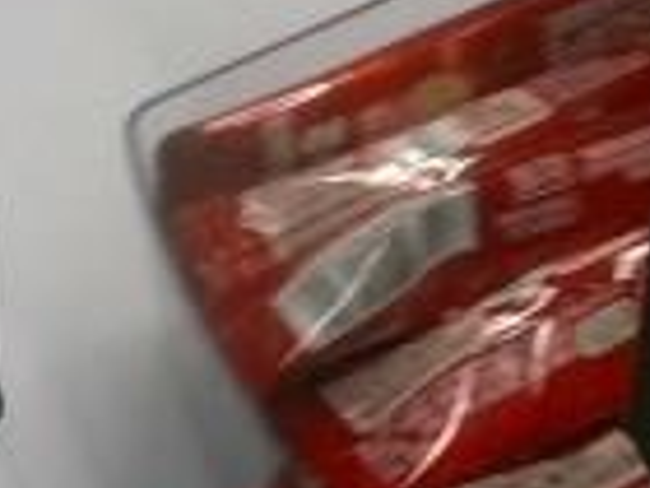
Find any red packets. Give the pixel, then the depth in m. (540, 216), 0.15 metres
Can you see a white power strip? no
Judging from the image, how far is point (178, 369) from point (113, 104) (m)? 0.08 metres
